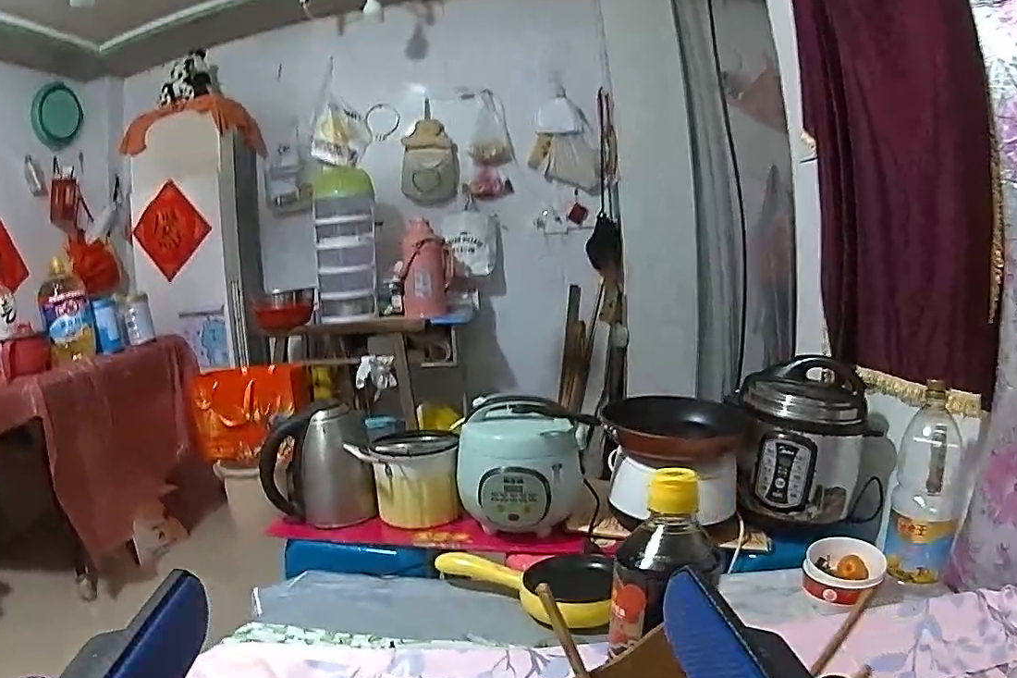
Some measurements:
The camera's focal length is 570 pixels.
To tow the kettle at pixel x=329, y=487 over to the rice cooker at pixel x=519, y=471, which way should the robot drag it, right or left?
right

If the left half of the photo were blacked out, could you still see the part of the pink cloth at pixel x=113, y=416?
no

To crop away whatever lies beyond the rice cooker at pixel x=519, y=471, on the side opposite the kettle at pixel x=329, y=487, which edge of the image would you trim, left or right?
right

